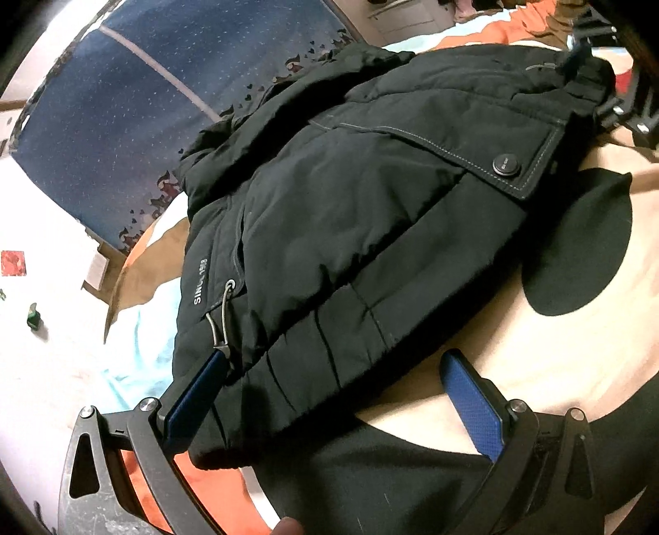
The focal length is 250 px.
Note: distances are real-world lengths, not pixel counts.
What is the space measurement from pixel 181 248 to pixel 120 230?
3.055 ft

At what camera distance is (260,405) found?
8.9cm

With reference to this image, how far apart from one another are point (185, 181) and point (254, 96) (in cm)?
71.3

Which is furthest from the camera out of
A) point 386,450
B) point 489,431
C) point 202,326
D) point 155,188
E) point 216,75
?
point 155,188

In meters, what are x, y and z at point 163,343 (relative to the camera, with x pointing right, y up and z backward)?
(-0.188, -0.074, -0.232)

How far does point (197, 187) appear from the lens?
12.13 inches

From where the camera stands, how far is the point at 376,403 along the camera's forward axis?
0.096 meters

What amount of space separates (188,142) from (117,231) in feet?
1.734

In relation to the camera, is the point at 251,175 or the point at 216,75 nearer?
the point at 251,175

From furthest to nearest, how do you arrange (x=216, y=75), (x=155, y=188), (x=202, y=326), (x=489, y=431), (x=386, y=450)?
1. (x=155, y=188)
2. (x=216, y=75)
3. (x=202, y=326)
4. (x=386, y=450)
5. (x=489, y=431)

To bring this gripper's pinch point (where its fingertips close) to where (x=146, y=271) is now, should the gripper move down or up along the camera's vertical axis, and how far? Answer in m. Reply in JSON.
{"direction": "up", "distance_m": 0.044}

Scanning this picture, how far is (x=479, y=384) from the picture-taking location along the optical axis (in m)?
0.068

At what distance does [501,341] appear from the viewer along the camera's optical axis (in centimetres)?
8.2

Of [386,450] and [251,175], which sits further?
[251,175]

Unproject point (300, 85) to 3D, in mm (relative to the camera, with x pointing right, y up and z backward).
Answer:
(-42, 263, -271)

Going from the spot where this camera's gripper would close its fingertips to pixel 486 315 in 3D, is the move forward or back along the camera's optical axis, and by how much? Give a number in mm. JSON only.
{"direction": "back", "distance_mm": 40}

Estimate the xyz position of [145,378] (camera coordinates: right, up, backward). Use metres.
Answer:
(-0.204, -0.111, -0.206)

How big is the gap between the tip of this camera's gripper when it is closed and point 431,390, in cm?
5.9

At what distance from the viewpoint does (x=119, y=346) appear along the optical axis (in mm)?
236

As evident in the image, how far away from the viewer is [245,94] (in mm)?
756

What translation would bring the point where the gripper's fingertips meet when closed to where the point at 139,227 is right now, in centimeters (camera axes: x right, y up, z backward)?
(-84.4, 25.6, -73.3)

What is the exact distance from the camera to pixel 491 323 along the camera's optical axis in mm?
87

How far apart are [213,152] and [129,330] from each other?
10.81 inches

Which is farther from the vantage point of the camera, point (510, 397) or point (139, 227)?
point (139, 227)

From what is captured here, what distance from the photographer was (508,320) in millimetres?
83

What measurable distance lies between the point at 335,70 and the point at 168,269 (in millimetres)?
365

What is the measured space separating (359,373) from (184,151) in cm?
104.7
